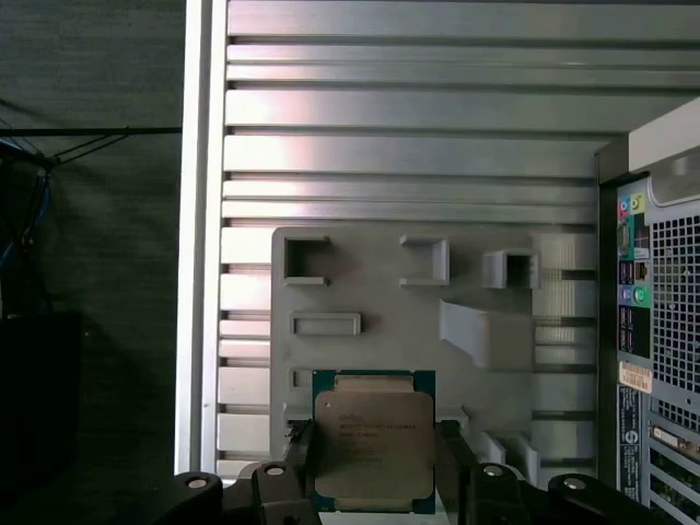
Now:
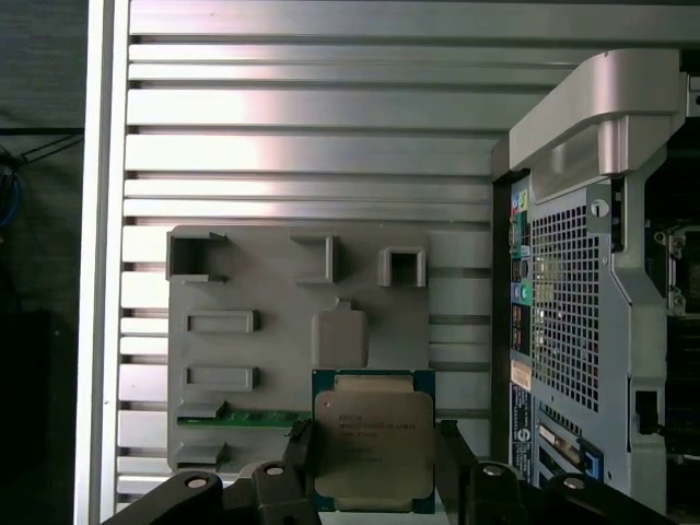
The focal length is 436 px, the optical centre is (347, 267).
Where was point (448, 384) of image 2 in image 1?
[548, 386]
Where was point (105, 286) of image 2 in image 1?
[204, 287]
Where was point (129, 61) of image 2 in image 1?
[227, 62]
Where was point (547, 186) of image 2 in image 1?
[671, 189]
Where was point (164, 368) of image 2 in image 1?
[266, 371]
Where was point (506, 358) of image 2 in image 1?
[613, 359]
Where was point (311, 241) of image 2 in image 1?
[420, 243]
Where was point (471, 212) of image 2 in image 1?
[574, 214]
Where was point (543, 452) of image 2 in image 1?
[656, 454]
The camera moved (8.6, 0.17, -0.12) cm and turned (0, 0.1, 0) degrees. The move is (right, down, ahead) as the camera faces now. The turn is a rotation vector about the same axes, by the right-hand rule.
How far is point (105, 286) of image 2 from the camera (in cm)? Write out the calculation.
In image 1: (204, 287)
Lens distortion: small
Without the rotation = (204, 287) rotated by (0, -0.1, 0) degrees = (203, 287)
Disparity in x = 203 − 105 = 98 px
Pixels from centre = 203 − 347 = -144 px
Depth = (focal length × move right − pixels from centre × move ahead) / disparity = (436 × 8.6 − (-144) × (-0.12)) / 98 = (3749.6 − 17.28) / 98 = 3732.32 / 98 = 38.1 cm
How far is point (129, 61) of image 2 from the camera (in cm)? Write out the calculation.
In image 1: (227, 62)
Lens distortion: small
Without the rotation = (227, 62) rotated by (0, -0.1, 0) degrees = (226, 62)
Disparity in x = 226 − 129 = 97 px
Pixels from centre = 226 − 347 = -121 px
Depth = (focal length × move right − pixels from centre × move ahead) / disparity = (436 × 8.6 − (-121) × (-0.12)) / 97 = (3749.6 − 14.52) / 97 = 3735.08 / 97 = 38.5 cm
